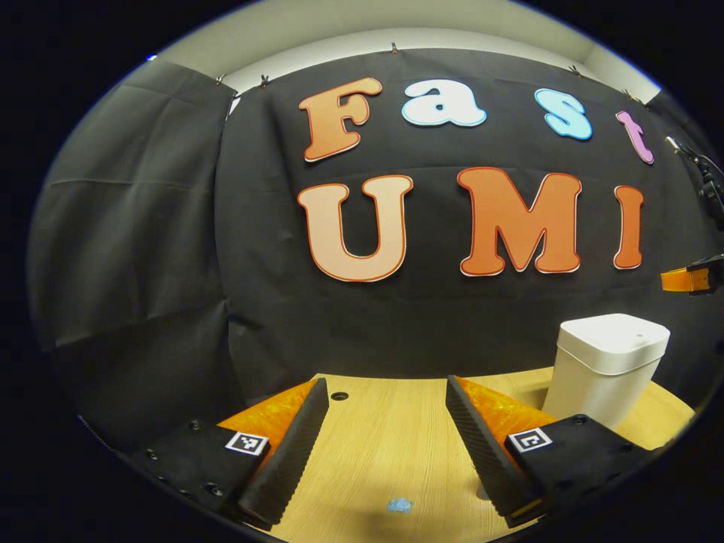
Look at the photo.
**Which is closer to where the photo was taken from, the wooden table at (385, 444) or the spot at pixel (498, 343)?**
The wooden table at (385, 444)

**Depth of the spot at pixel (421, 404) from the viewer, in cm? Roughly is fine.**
Approximately 50cm

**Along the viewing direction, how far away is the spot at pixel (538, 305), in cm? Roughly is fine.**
Approximately 54cm

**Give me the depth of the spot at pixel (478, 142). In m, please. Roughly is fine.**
Approximately 0.55m

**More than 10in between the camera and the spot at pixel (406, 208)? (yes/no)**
Yes

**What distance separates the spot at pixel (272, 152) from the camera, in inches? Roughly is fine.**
Approximately 30in

